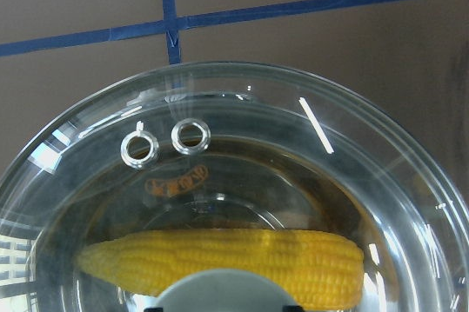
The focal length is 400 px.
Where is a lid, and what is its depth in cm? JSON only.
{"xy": [226, 145], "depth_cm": 23.3}
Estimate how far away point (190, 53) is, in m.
0.321
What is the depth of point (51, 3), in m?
0.321
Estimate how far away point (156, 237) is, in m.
0.249
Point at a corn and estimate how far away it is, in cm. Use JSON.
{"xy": [317, 266], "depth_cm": 23.3}
